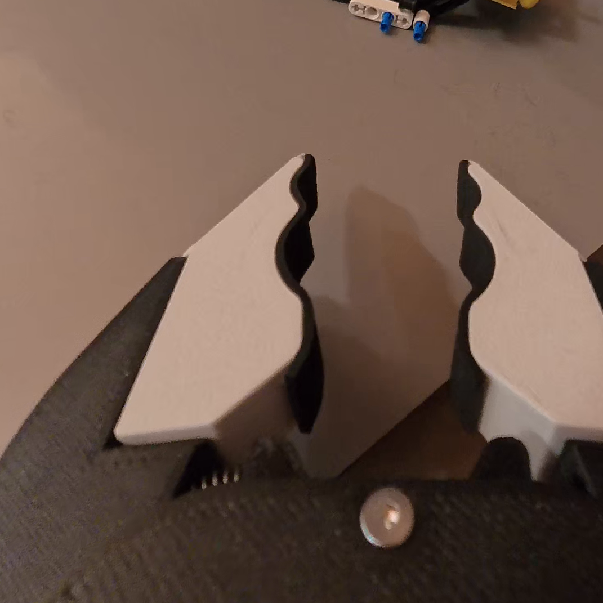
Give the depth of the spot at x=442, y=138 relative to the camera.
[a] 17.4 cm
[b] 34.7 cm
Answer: [a]
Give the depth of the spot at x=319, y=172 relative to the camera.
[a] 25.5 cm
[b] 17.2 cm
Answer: [b]
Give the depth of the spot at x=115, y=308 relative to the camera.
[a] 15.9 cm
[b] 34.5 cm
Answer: [a]
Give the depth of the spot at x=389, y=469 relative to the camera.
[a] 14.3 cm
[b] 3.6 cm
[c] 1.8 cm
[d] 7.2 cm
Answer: [a]
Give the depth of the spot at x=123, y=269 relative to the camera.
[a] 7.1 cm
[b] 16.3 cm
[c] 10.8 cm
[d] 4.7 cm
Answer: [b]
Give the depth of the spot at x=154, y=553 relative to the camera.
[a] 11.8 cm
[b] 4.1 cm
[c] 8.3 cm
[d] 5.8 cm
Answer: [d]
